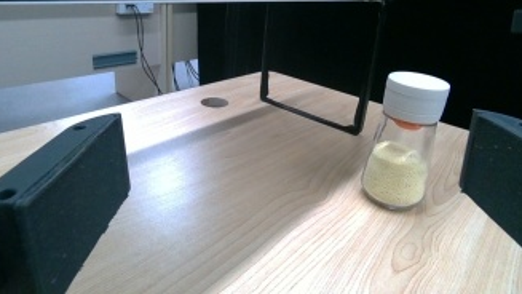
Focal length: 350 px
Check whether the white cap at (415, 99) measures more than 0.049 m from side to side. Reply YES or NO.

YES

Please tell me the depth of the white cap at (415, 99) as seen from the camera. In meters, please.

0.396 m

